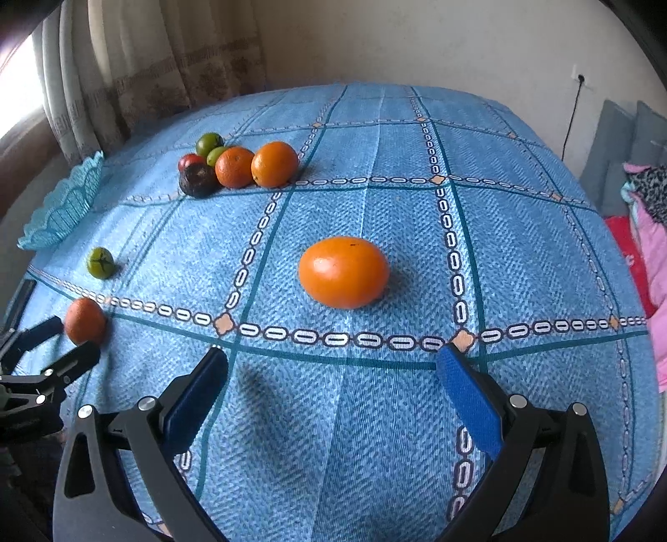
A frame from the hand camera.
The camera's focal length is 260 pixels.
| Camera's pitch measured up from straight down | 37 degrees |
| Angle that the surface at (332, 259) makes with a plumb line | 69 degrees |
